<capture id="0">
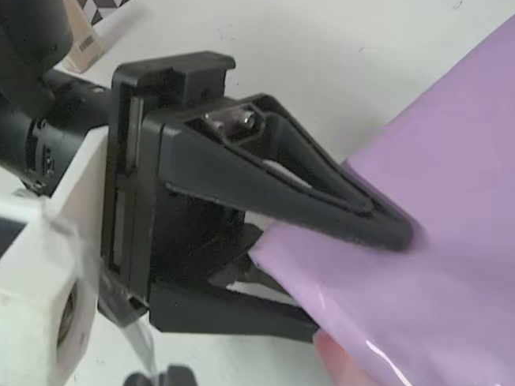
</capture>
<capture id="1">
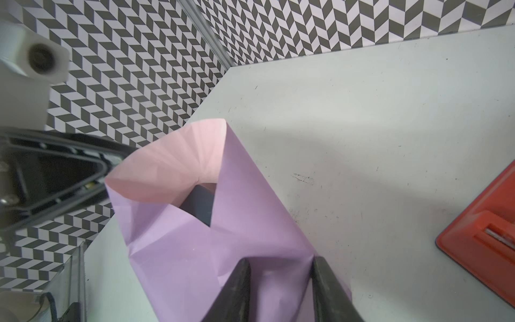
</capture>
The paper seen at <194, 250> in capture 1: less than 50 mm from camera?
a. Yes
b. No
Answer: b
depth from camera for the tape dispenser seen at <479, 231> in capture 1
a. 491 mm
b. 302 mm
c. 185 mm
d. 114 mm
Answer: d
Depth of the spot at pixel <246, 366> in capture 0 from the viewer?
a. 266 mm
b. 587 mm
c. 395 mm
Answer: a
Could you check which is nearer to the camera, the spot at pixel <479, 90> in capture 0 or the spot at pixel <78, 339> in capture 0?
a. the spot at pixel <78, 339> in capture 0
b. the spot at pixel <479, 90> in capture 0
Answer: a
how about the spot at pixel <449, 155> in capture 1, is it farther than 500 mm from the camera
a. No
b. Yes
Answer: a
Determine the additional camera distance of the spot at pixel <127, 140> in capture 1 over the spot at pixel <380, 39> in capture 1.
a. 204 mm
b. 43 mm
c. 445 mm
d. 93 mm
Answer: a
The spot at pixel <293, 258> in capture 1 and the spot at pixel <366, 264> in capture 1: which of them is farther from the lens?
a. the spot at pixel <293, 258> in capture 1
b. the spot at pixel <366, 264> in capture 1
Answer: b
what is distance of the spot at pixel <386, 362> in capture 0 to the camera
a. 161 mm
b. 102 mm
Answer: a
